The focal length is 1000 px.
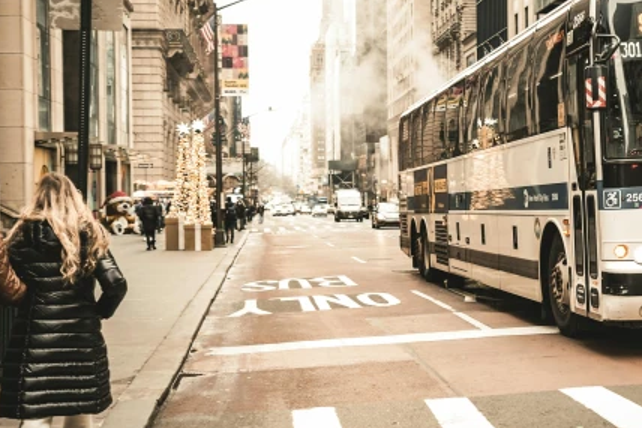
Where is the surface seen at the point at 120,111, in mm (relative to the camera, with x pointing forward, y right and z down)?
(47185, -9231, -4743)

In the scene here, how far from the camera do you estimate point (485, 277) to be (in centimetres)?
1476

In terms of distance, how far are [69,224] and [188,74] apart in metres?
72.7

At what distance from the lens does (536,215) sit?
11.6 m

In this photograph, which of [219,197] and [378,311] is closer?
[378,311]

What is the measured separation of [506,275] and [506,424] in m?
6.50

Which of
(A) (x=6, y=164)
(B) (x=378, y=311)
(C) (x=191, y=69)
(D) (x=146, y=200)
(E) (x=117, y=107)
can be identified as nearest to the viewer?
(B) (x=378, y=311)

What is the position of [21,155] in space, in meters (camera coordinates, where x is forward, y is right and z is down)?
(28.61, -8.29, -1.64)

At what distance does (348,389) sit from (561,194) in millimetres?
3407

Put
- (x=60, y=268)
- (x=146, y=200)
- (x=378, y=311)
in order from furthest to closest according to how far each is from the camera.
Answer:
(x=146, y=200) → (x=378, y=311) → (x=60, y=268)

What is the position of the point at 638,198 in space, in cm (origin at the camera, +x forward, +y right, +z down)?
(897, 292, -14)

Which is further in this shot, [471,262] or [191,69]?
[191,69]

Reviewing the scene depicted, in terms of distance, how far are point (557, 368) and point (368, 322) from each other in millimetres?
4348

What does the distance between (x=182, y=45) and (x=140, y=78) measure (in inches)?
206

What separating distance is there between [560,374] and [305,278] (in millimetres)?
12323

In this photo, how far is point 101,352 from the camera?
5.43m

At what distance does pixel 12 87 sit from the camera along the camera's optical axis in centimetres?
2816

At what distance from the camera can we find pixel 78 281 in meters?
5.32

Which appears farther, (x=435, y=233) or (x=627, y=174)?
(x=435, y=233)

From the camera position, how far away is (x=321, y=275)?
2156 centimetres

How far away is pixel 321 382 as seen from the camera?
9120mm

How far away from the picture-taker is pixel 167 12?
6575 centimetres

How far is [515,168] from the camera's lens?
1261 centimetres
